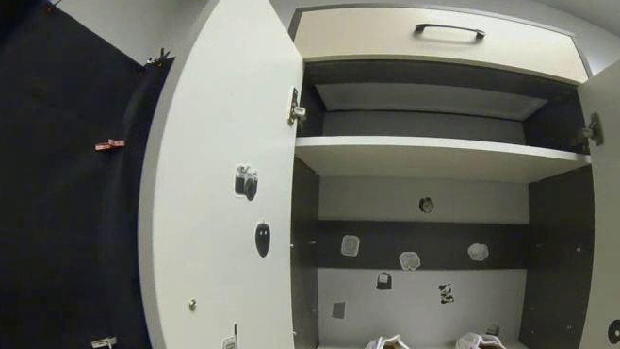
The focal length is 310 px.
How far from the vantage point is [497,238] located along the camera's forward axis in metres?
0.556

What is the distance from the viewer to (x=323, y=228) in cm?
65.2

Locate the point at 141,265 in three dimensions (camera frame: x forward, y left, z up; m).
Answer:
(0.159, 0.108, -0.055)

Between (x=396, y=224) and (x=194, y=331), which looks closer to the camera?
(x=194, y=331)

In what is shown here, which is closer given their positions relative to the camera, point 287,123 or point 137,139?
point 287,123

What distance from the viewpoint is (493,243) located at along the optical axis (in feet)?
1.825

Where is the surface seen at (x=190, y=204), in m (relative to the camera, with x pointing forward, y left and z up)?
(0.205, 0.086, -0.020)

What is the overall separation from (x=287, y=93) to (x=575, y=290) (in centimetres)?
57.2

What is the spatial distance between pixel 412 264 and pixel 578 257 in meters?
0.350

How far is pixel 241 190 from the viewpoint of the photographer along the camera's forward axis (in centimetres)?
28.7

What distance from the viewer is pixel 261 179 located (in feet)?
1.097

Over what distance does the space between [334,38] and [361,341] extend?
0.704m

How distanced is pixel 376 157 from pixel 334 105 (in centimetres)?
22.8

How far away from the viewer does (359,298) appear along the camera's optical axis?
600mm

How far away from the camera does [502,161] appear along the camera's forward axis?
435 mm

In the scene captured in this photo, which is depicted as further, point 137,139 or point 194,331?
point 137,139

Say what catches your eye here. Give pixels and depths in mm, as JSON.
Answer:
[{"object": "closed drawer", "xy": [435, 38], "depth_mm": 420}]

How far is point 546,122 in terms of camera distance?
1.536 feet
